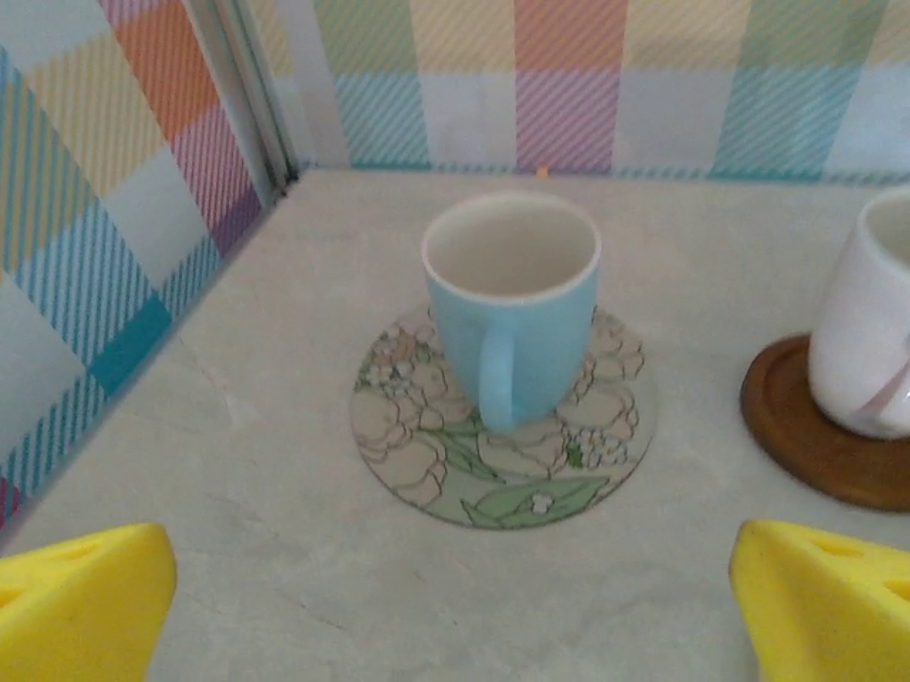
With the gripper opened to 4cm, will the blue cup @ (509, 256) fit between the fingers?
Nope
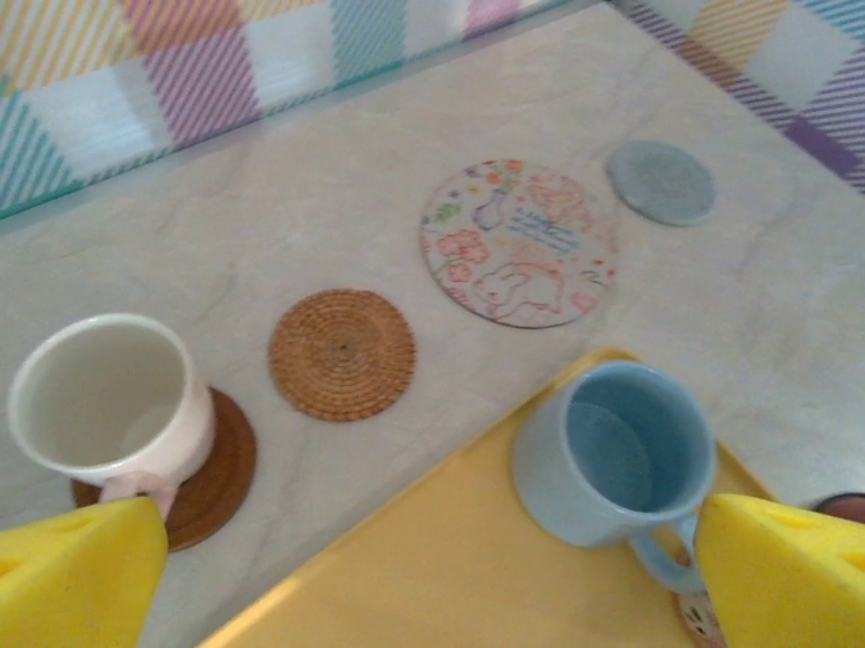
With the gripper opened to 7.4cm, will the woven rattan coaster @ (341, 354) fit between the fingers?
Nope
